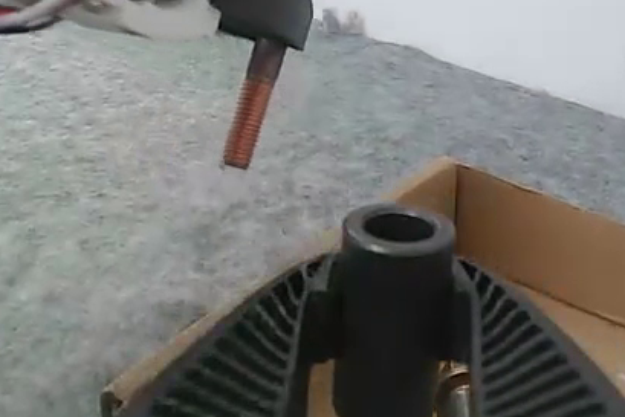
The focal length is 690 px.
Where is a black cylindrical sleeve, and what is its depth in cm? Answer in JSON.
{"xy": [390, 344], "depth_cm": 11.2}
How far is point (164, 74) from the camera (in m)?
0.393
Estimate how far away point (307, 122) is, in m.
0.358
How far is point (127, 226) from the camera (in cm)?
26.7
